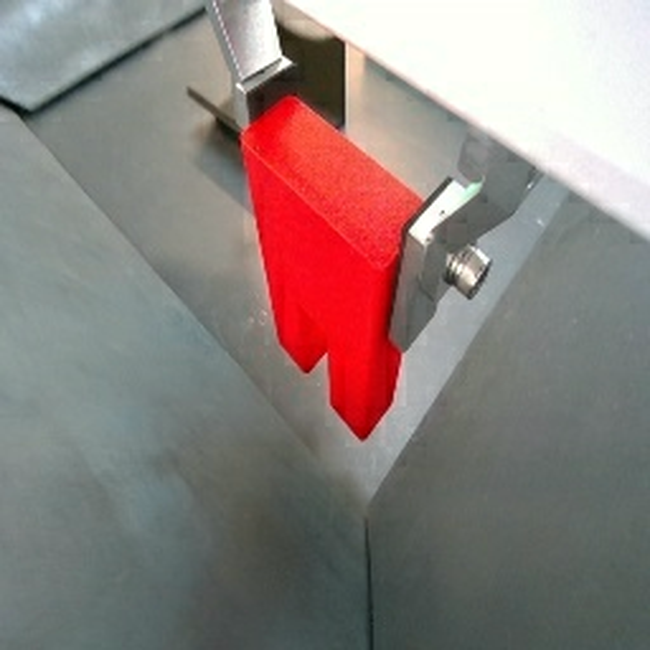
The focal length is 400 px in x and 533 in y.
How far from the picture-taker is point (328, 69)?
383 millimetres

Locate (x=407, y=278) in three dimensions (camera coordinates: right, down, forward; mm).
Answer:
(25, -10, 111)

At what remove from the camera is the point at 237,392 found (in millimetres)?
251

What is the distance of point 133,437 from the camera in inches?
7.16

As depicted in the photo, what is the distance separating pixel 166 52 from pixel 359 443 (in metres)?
0.467

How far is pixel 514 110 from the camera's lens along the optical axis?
0.211ft

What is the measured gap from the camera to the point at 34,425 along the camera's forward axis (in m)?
0.161

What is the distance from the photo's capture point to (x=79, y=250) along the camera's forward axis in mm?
283

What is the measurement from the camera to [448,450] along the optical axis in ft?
0.703

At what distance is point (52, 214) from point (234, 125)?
16.2 cm

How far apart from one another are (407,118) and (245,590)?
0.372 meters

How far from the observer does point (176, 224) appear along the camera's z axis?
0.360 m

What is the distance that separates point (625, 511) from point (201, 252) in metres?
0.307

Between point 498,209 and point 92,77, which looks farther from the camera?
point 92,77

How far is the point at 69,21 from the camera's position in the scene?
0.475 meters

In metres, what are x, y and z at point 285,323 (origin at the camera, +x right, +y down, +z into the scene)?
(-0.016, 0.000, 0.193)

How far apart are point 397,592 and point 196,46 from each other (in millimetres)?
529

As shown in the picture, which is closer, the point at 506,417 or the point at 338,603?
the point at 338,603

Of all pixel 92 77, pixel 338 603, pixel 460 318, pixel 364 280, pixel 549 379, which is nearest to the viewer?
pixel 364 280

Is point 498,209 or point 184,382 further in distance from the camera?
point 184,382

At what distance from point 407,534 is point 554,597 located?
0.239ft

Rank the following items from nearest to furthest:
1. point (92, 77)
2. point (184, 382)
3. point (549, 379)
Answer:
1. point (549, 379)
2. point (184, 382)
3. point (92, 77)

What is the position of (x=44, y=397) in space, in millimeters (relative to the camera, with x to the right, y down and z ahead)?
(-120, 24, 173)
